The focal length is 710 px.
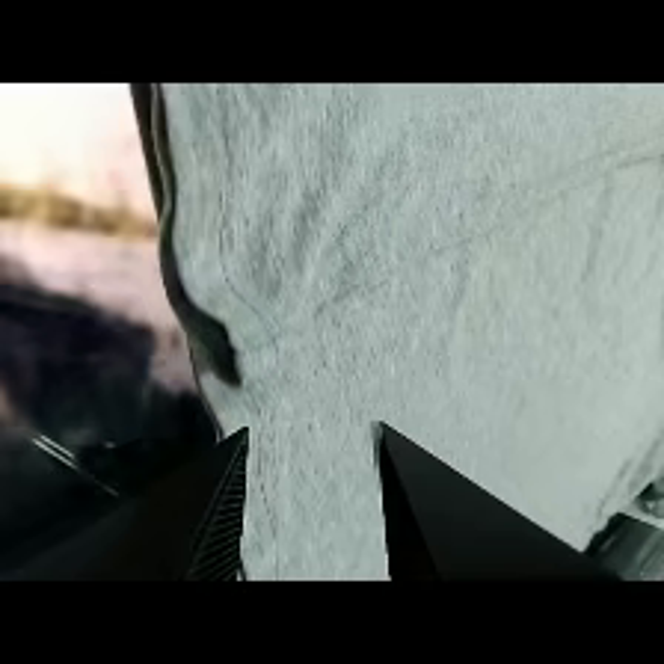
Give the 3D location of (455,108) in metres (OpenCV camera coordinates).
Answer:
(0.051, -0.083, 0.250)

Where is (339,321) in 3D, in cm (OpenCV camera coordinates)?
(1.0, -0.7, 23.4)

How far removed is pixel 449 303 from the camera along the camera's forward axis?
0.282 metres

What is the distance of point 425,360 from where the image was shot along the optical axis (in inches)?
11.03

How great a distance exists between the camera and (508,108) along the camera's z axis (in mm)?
274

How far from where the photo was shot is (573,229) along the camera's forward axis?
34.5cm

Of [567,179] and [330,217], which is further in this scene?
[567,179]

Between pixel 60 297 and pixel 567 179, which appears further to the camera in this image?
pixel 567 179

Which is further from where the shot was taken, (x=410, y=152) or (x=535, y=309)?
(x=535, y=309)

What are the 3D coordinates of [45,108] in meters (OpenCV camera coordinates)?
(-0.055, -0.049, 0.148)

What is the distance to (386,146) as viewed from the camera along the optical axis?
0.228 metres

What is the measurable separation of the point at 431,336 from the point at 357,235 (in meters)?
0.067

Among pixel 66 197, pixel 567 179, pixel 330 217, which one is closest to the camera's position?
pixel 66 197

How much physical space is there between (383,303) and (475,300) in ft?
0.207

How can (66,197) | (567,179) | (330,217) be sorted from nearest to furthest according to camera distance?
(66,197) → (330,217) → (567,179)

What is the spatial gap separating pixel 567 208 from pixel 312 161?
0.176 metres

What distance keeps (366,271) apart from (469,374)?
0.097 metres

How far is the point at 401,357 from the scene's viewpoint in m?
0.268

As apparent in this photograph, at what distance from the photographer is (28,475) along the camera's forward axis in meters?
0.166

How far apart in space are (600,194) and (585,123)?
1.79 inches

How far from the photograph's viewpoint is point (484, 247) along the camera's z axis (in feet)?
0.949

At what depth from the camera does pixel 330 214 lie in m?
0.217

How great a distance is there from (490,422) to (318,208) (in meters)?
0.169
